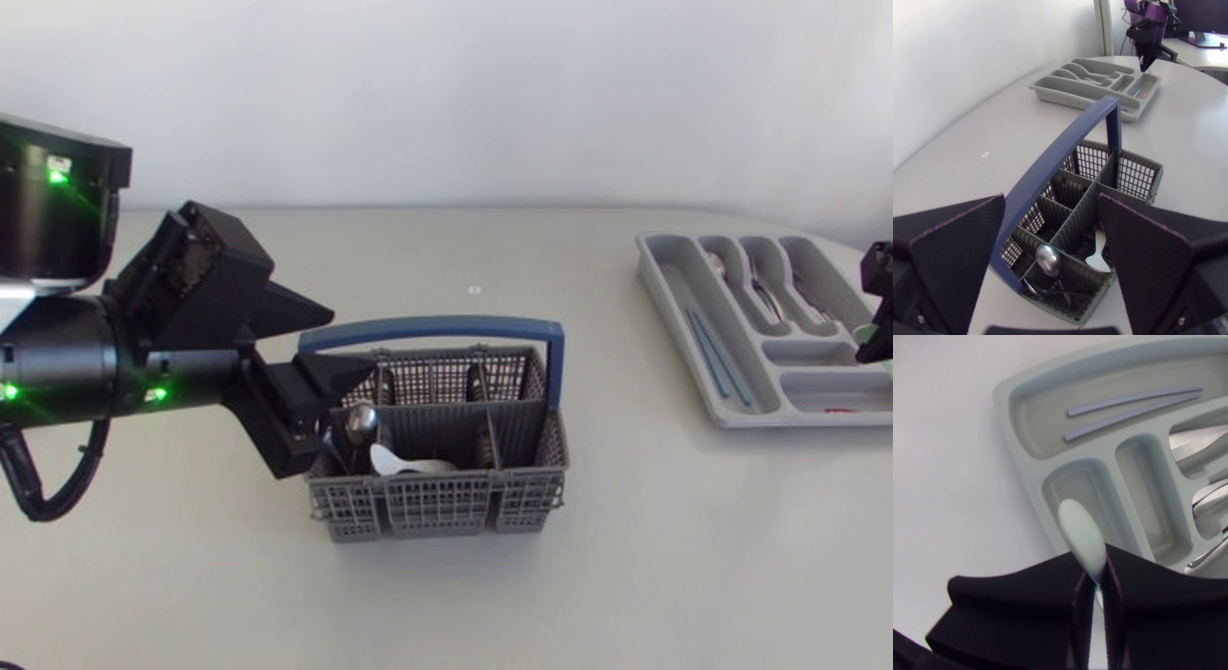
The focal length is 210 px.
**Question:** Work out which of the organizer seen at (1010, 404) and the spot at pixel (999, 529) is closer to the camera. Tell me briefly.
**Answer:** The nearer one is the organizer seen at (1010, 404).

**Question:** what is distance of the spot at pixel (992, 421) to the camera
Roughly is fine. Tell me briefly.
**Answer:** Approximately 20 centimetres.

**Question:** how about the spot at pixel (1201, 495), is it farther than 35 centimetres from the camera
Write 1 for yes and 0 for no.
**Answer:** 0

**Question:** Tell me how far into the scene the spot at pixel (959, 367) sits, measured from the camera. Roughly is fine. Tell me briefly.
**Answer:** It's about 19 centimetres away.

